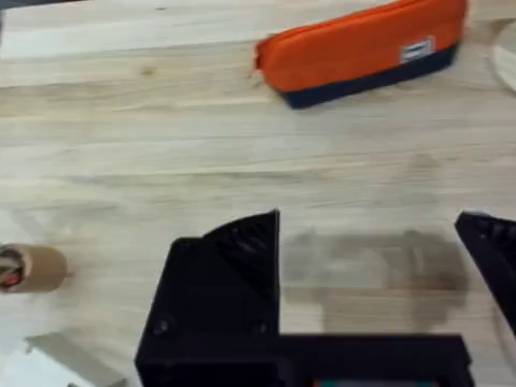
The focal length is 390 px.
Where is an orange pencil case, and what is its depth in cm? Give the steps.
Pixel: (385, 44)
Endpoints: (264, 77), (463, 23)
Apparent size = √((463 − 264)² + (77 − 23)²) = 206 px
Physical size ≈ 22.9 cm
Distance = focal length × physical size ÷ apparent size = 390 × 22.9 ÷ 206 = 43.4 cm
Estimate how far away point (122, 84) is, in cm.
55.9
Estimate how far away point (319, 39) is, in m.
0.42
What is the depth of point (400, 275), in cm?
43.2
